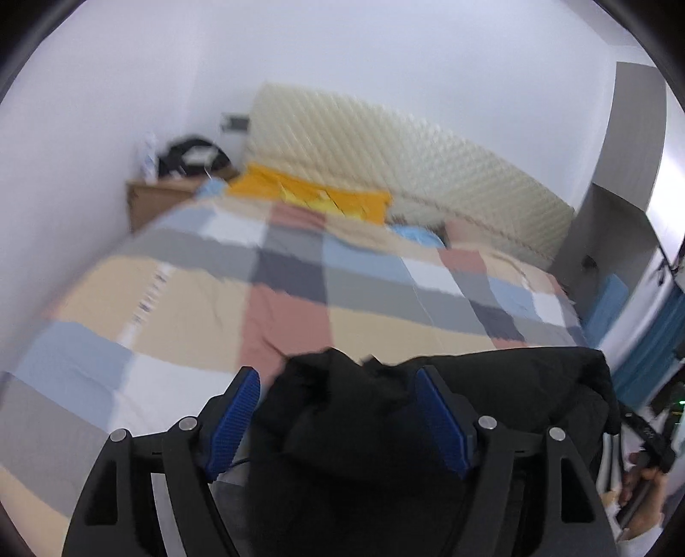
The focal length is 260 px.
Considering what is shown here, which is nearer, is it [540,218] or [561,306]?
[561,306]

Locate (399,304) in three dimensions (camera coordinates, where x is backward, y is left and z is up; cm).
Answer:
(-64.0, -14.9, -1.2)

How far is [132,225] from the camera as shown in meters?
0.926

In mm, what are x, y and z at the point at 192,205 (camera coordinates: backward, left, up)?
(-761, 501, 323)

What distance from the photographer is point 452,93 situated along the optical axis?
867mm

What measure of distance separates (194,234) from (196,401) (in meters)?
0.499

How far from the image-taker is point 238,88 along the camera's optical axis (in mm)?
927

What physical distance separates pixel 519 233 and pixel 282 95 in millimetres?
1335

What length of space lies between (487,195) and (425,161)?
13.79 inches

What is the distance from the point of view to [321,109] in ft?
3.007

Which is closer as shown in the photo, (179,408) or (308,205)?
(179,408)

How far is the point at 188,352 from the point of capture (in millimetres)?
366

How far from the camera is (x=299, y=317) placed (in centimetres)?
51.2

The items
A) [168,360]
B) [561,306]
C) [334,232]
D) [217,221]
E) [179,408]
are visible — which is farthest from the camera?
[561,306]

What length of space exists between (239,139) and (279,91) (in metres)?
0.341

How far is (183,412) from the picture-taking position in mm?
288

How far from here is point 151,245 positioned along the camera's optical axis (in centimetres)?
54.1

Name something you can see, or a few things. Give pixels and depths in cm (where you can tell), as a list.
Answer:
- cream quilted headboard [385, 145]: 98.9 cm
- bulky black fabric garment [371, 435]
